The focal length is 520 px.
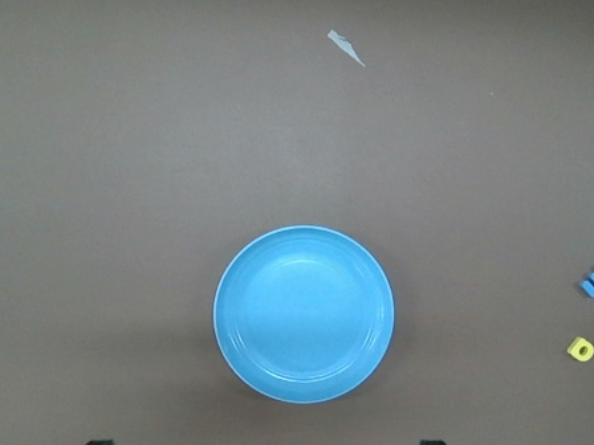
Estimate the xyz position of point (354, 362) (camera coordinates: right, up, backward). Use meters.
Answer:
(0.065, -0.158, -0.571)

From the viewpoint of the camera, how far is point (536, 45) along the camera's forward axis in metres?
0.593

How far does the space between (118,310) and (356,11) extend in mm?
428

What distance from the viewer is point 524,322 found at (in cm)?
59.3

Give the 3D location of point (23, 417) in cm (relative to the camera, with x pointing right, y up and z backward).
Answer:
(-31.3, -22.3, -57.1)

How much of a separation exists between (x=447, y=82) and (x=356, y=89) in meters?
0.104

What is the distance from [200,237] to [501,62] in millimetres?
394

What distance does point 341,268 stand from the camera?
1.898 ft

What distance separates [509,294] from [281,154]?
310 millimetres

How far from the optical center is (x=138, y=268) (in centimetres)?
57.6

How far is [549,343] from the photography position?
0.594 m

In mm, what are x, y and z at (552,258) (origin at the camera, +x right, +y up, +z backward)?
(298, -43, -594)

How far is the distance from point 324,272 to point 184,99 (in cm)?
24.6

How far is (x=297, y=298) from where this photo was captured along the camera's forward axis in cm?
57.8

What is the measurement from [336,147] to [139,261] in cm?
25.5

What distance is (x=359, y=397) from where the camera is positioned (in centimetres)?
58.6

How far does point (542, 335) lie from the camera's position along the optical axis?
0.594 m

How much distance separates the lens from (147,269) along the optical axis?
1.893 feet
